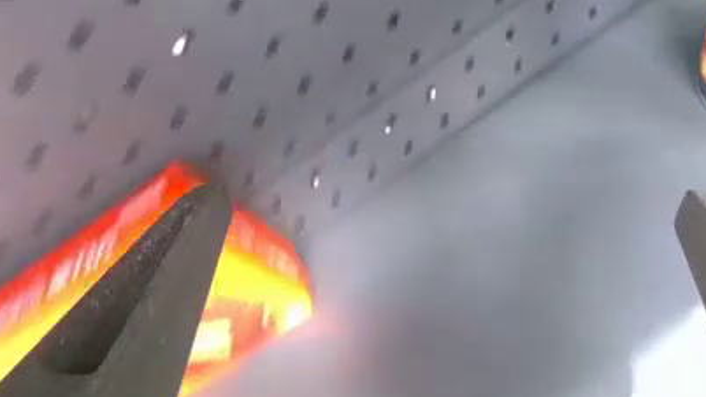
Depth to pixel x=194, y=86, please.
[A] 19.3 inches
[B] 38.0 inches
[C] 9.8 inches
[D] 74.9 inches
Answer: C
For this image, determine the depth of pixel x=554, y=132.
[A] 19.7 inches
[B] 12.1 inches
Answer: B
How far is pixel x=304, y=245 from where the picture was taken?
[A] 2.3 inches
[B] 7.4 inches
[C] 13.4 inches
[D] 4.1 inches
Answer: C
